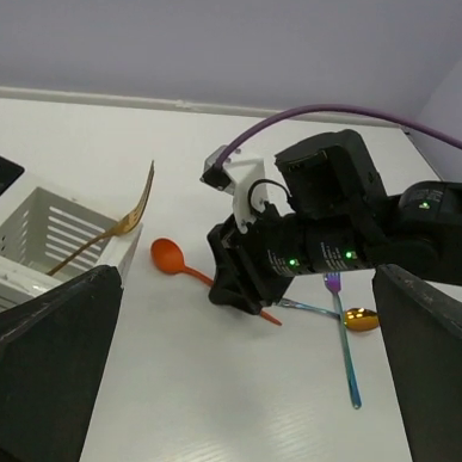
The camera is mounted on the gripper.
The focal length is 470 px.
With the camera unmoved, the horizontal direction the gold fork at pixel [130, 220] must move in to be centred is right.
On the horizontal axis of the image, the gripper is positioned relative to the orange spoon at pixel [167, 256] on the right.
